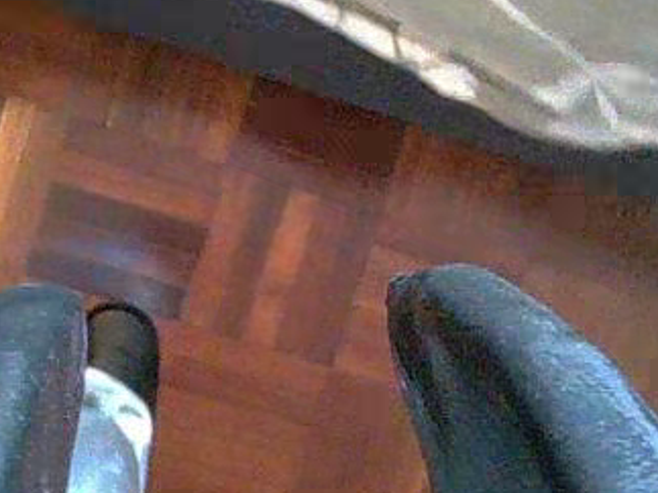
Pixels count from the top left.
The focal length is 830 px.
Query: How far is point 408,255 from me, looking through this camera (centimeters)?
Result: 67.6 cm
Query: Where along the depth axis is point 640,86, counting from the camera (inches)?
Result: 15.1 in
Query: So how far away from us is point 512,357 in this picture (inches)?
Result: 3.0 in
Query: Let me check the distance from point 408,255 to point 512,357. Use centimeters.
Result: 60.2 cm
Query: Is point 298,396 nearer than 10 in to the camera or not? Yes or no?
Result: no
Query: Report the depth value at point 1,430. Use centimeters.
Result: 6.2 cm
